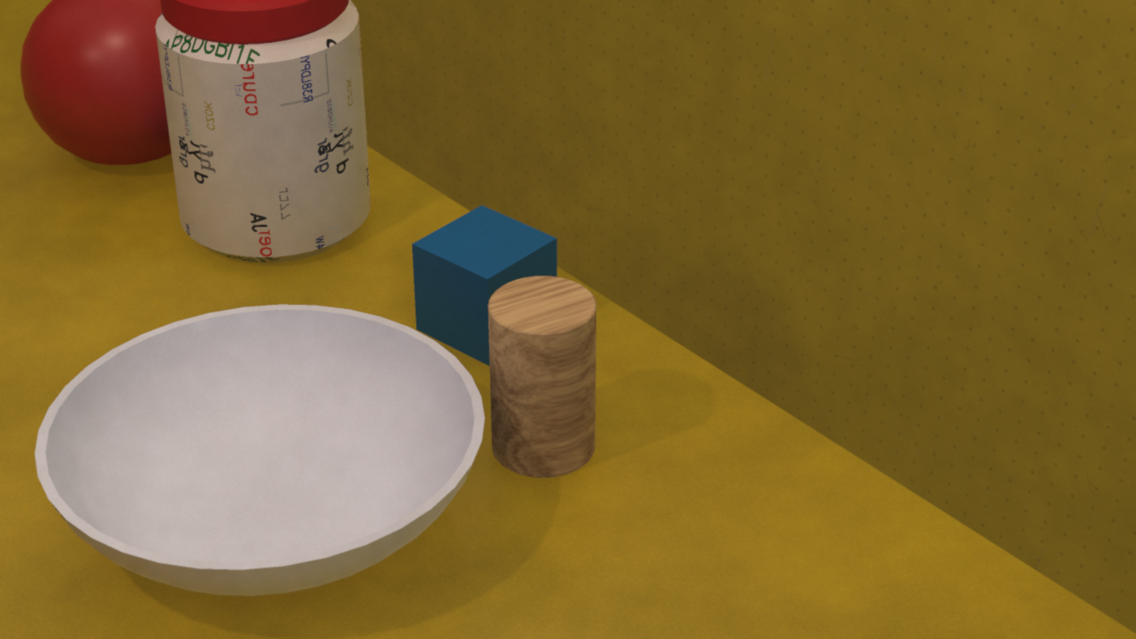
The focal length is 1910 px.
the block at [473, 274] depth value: 62 centimeters.
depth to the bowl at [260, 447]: 60 centimeters.
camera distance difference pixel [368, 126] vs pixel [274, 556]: 78 centimeters.
